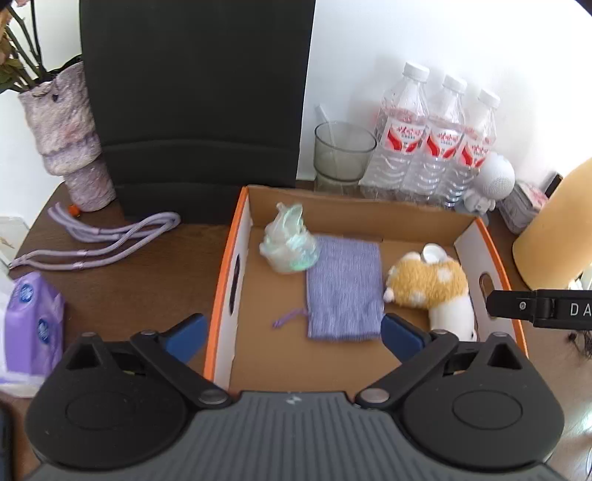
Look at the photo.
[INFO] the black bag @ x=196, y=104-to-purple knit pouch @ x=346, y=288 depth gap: 6.4 cm
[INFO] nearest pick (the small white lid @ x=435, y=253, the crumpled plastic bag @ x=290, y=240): The crumpled plastic bag
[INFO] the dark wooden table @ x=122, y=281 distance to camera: 30.1 cm
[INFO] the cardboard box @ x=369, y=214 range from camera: 34.1 cm
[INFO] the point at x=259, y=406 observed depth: 5.5 cm
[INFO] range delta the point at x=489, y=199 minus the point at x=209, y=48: 19.8 cm
